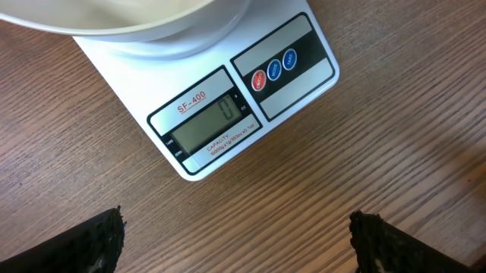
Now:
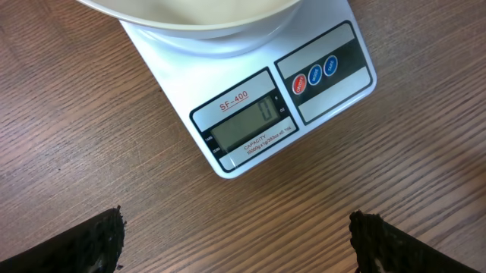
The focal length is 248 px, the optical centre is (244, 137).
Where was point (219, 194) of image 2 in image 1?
[189, 197]
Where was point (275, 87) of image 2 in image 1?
[233, 85]
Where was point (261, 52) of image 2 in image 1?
[215, 51]
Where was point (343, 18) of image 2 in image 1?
[298, 10]
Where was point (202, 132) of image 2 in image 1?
[161, 136]
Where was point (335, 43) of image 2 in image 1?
[292, 36]
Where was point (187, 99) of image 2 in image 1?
[142, 104]
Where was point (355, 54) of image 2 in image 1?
[314, 46]
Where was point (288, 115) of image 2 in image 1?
[250, 113]
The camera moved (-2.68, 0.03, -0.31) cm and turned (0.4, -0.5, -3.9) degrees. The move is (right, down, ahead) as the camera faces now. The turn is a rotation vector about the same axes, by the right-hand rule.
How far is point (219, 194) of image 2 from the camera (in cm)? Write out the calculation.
Match in image 1: (189, 197)
Lens distortion: small
Corrected for the turn = (189, 197) rotated by (-0.4, 0.5, 3.9) degrees = (187, 195)
Disparity in x = 187 - 219 = -32 px
Pixels from centre = 187 - 244 = -57 px
Depth = (focal length * move right - pixels from centre * move ahead) / disparity = (248 * (-2.68) - (-57) * (-0.31)) / (-32) = (-664.64 - 17.67) / (-32) = -682.31 / (-32) = 21.3 cm
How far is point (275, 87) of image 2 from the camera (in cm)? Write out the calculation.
Match in image 1: (233, 85)
Lens distortion: small
Corrected for the turn = (233, 85) rotated by (-0.4, 0.5, 3.9) degrees = (239, 86)
Disparity in x = 239 - 275 = -36 px
Pixels from centre = 239 - 244 = -5 px
Depth = (focal length * move right - pixels from centre * move ahead) / disparity = (248 * (-2.68) - (-5) * (-0.31)) / (-36) = (-664.64 - 1.55) / (-36) = -666.19 / (-36) = 18.5 cm
